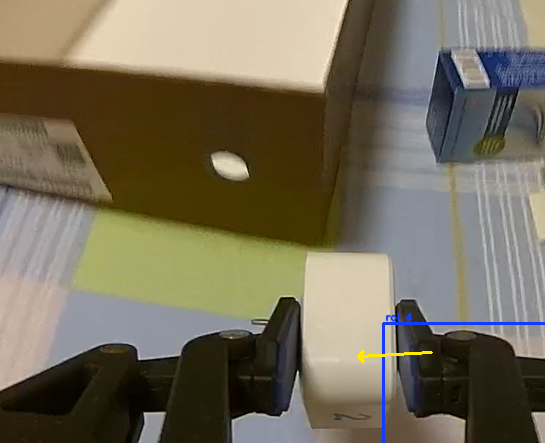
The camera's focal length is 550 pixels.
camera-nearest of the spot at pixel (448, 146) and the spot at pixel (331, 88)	the spot at pixel (331, 88)
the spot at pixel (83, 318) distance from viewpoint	29 centimetres
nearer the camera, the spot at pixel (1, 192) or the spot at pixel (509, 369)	the spot at pixel (509, 369)
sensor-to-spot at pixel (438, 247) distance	31 centimetres
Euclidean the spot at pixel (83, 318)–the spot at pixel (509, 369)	26 centimetres
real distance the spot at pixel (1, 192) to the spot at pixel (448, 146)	30 centimetres
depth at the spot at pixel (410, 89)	38 centimetres
